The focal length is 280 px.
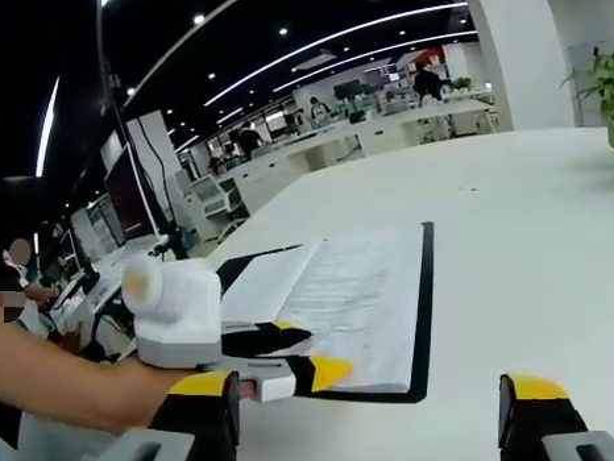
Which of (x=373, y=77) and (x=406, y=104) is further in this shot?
(x=373, y=77)

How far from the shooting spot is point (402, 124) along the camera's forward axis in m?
2.248

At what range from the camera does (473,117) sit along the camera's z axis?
12.515ft

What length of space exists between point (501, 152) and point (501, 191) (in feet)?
1.024

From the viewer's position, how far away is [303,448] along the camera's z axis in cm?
18.7

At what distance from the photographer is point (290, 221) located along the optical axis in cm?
73.7

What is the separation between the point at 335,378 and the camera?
0.725 feet

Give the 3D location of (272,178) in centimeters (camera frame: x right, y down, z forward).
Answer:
(-36.3, -52.6, 278.5)

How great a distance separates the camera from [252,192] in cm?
294.9

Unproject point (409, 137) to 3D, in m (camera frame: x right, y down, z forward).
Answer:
(0.939, -0.915, 2.443)

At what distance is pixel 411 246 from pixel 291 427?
290 mm

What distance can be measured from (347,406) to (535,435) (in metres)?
0.175

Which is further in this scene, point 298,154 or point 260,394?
point 298,154

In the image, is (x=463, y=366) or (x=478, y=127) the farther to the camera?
(x=478, y=127)

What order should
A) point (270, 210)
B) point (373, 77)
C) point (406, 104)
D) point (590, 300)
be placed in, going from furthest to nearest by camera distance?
1. point (373, 77)
2. point (406, 104)
3. point (270, 210)
4. point (590, 300)

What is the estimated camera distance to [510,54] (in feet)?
5.362

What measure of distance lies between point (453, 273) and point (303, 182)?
0.896m

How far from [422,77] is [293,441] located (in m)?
4.665

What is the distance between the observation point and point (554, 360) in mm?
143

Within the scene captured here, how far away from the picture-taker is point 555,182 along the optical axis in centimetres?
37.9

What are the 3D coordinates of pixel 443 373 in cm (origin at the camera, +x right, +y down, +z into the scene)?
(11.4, 12.4, 19.6)

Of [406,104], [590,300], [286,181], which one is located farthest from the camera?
[406,104]

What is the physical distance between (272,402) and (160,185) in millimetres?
4546
